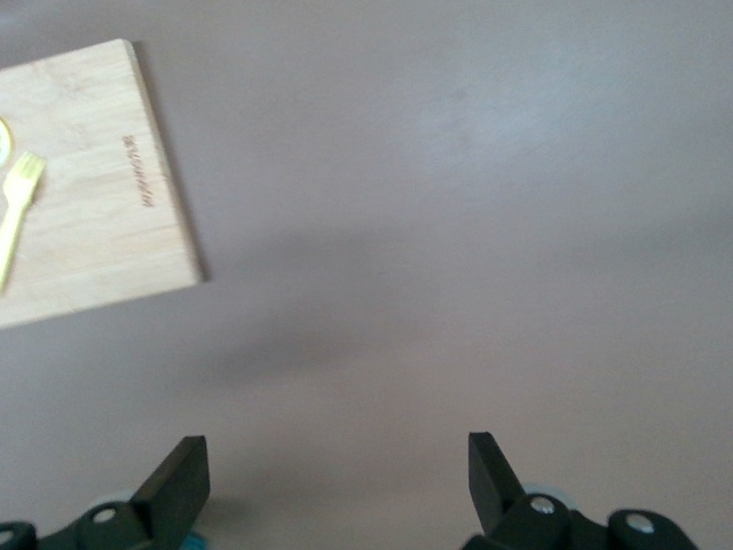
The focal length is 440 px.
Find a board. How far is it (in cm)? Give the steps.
Location: (105, 237)
Edges: (45, 58), (101, 305)
Apparent size = sqrt((101 - 45)^2 + (305 - 58)^2) = 253 px
Physical size: about 23.2 cm
Distance = focal length * physical size / apparent size = 440 * 23.2 / 253 = 40.3 cm
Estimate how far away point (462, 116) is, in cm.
41.2
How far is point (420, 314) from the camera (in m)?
0.46
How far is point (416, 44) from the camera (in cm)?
40.0
